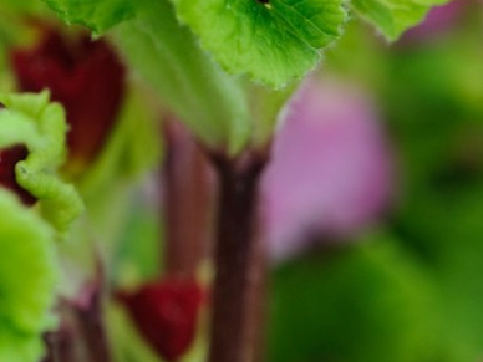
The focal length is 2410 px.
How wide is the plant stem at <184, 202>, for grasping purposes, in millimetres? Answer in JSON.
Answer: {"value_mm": 4}
